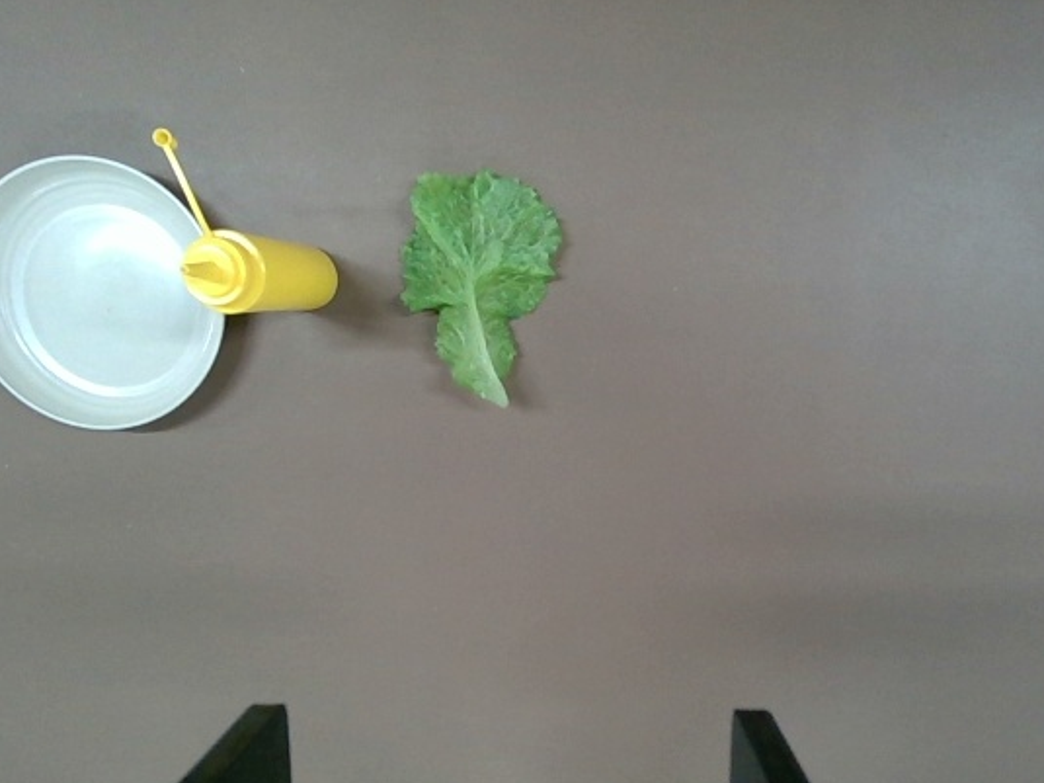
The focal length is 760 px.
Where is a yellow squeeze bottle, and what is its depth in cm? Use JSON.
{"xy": [272, 272], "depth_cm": 45.2}
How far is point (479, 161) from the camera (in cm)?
55.4
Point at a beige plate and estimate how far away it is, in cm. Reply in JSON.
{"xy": [75, 293], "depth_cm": 57.1}
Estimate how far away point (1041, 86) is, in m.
0.537
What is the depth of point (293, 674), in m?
0.631
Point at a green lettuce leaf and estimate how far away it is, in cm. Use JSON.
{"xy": [481, 256], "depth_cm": 54.7}
